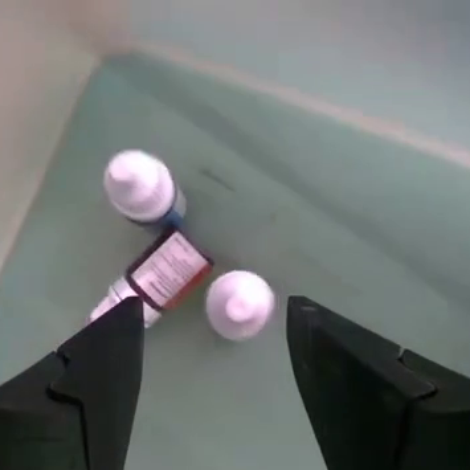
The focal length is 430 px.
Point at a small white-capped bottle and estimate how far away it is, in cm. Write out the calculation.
Pixel: (241, 297)
Opposite edges: (215, 281), (262, 327)
Size in pixels = sqrt((262 - 215)^2 + (327 - 281)^2) = 66 px
Real size: about 1.7 cm
Depth = focal length * real size / size in pixels = 430 * 1.7 / 66 = 11.1 cm
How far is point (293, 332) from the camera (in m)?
0.100
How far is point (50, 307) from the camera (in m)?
0.154
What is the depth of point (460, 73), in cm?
14.3
